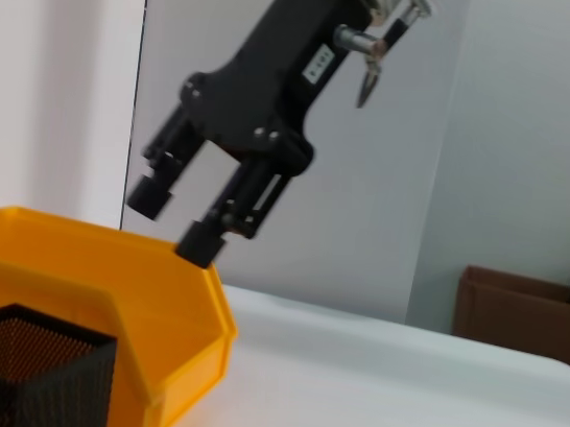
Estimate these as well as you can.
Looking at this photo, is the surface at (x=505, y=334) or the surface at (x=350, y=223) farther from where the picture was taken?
The surface at (x=505, y=334) is the farther one.
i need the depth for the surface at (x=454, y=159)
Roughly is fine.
I'd say 3.0 m.
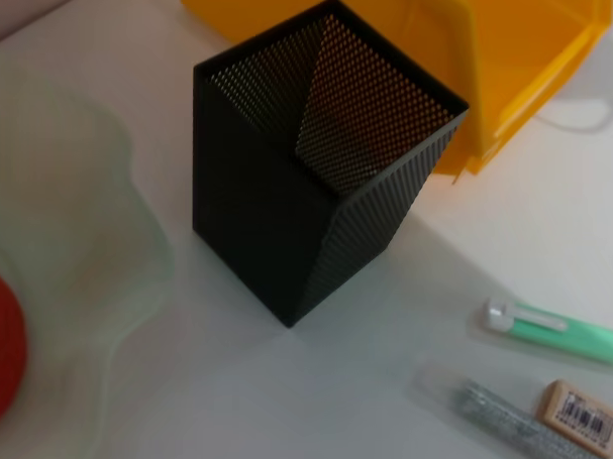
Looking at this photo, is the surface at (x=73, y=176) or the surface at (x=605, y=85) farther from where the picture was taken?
The surface at (x=605, y=85) is the farther one.
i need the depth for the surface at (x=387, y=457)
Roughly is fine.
I'd say 0.3 m.
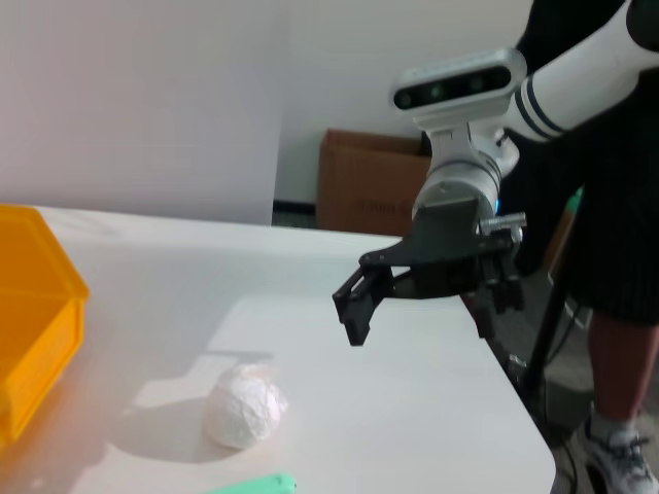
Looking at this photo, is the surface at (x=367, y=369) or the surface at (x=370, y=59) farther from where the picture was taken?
The surface at (x=370, y=59) is the farther one.
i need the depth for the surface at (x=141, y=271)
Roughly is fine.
I'd say 0.6 m.
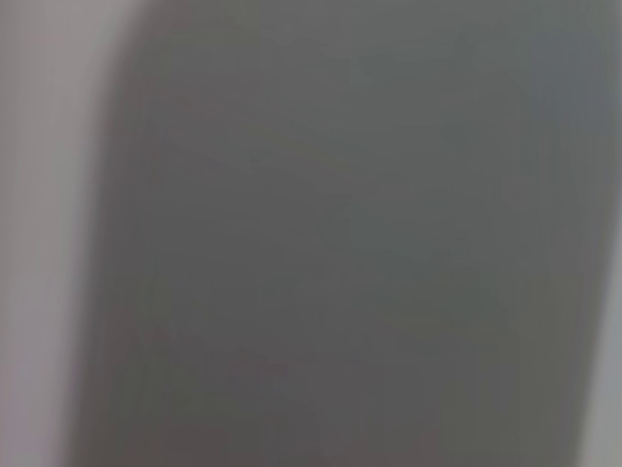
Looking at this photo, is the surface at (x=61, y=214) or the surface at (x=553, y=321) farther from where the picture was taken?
The surface at (x=553, y=321) is the farther one.
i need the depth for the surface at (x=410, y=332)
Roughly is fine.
I'd say 0.3 m.
